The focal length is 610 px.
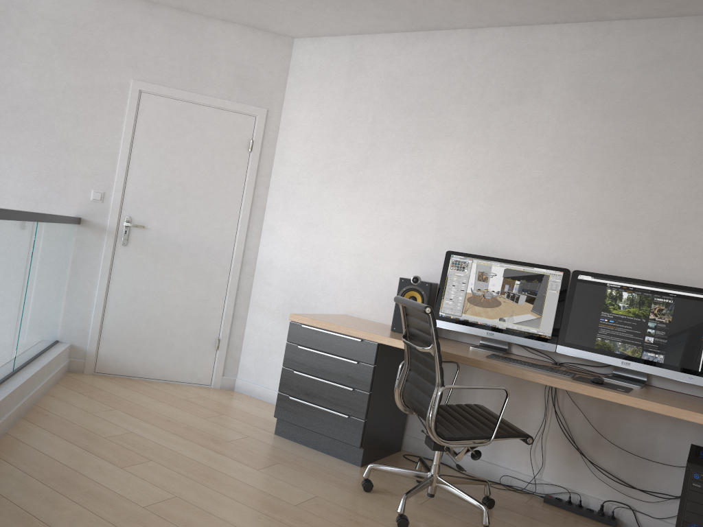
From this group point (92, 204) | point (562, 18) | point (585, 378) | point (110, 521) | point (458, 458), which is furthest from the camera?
point (92, 204)

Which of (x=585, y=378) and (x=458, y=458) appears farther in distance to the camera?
(x=585, y=378)

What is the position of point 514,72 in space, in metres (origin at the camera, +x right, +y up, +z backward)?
(0.99, 1.16, -3.68)

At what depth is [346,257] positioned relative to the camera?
420 cm

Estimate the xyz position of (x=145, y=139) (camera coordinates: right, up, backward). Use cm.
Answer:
(-148, 89, -439)

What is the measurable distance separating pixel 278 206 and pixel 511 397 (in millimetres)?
2158

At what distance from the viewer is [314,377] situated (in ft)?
11.6

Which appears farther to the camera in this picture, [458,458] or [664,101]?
[664,101]

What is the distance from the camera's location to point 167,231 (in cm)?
445

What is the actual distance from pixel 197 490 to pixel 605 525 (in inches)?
81.6

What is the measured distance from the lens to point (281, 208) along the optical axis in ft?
14.9

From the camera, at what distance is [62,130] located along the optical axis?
4.26 meters

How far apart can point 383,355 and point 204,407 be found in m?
1.38

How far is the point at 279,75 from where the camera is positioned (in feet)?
15.0

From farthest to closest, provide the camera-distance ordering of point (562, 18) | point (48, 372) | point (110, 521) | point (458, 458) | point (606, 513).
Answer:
point (48, 372)
point (562, 18)
point (606, 513)
point (458, 458)
point (110, 521)

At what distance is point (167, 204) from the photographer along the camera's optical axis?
14.6 ft

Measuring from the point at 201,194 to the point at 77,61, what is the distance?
4.06 feet

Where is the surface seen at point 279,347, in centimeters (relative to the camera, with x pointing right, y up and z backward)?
(-52, -61, -444)

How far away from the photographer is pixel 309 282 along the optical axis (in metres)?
4.34

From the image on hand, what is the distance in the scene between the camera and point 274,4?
13.1 ft

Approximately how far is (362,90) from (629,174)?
6.11 feet

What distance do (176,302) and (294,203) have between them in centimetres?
113
